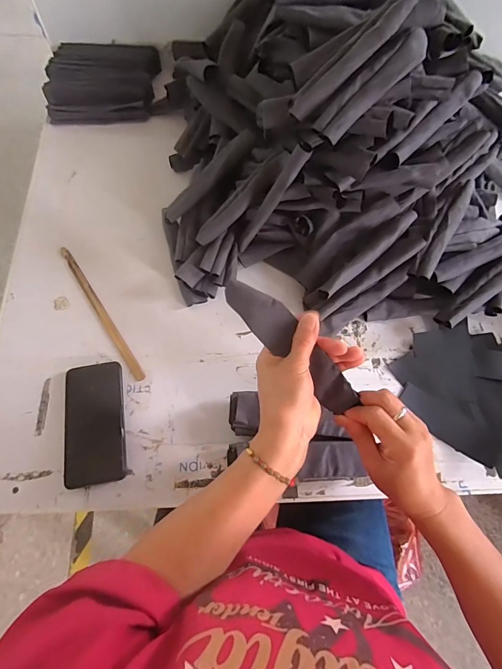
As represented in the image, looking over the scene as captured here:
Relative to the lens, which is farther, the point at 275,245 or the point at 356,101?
the point at 275,245

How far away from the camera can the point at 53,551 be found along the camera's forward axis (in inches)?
44.27

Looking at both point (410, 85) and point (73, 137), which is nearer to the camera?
point (410, 85)

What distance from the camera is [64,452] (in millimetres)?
495

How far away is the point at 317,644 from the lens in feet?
0.83

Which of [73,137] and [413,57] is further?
[73,137]

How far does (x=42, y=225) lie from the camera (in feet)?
2.02

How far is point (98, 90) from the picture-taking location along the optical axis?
0.71 meters

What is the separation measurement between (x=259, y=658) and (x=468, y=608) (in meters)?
0.24

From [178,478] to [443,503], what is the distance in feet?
1.06

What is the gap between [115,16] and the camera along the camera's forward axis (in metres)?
0.72

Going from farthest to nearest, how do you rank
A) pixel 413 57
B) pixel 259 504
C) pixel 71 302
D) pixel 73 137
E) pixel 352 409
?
1. pixel 73 137
2. pixel 71 302
3. pixel 413 57
4. pixel 352 409
5. pixel 259 504

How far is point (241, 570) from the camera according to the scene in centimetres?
33.4

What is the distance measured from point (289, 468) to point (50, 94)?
32.18 inches

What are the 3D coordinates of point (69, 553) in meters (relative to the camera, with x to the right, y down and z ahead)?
(-0.565, 0.682, 1.133)

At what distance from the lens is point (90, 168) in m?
0.69

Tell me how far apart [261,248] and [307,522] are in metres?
0.46

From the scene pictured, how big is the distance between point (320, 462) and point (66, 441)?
13.59 inches

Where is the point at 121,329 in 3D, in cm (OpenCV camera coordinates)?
(-20.3, -0.7, 56.7)

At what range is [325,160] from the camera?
48.2 centimetres

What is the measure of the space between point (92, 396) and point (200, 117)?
51.2cm

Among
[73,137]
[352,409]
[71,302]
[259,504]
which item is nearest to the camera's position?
[259,504]

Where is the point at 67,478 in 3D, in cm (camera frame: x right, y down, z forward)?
(-24.2, 19.0, 47.8)
